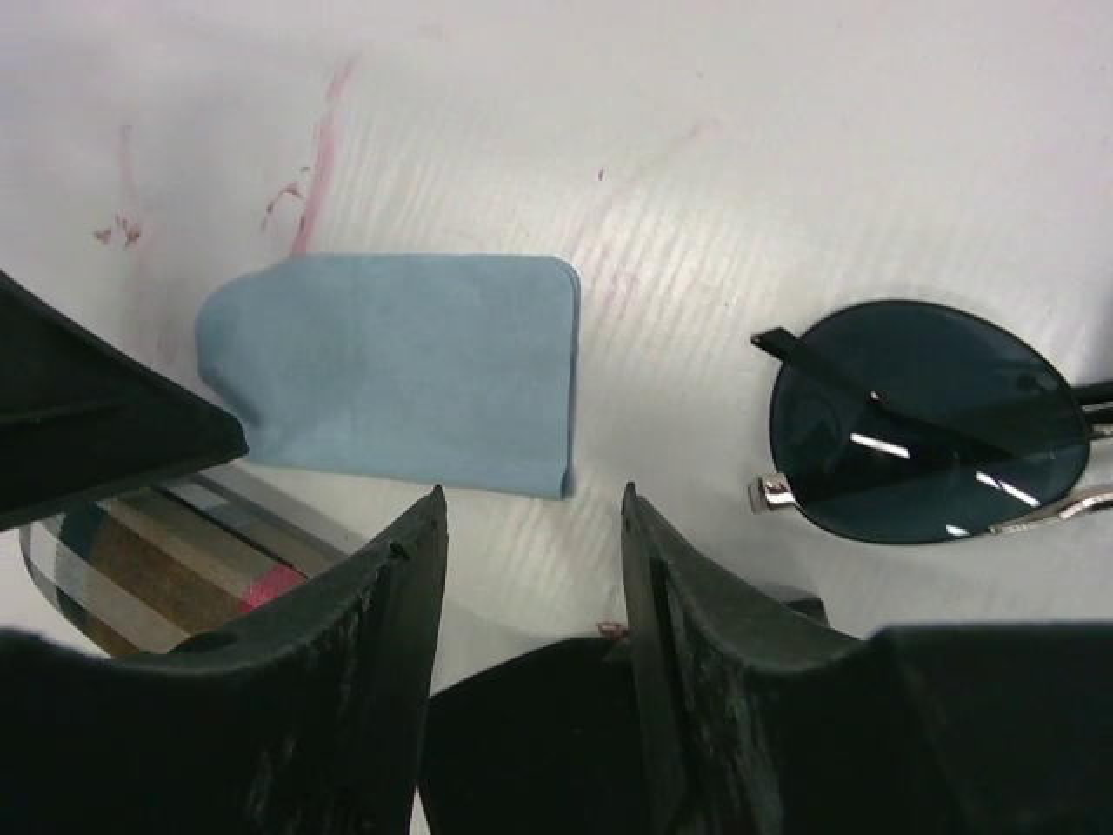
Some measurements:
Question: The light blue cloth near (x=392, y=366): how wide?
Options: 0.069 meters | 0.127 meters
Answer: 0.069 meters

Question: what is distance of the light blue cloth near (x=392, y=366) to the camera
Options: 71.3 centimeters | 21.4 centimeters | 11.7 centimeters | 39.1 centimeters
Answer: 21.4 centimeters

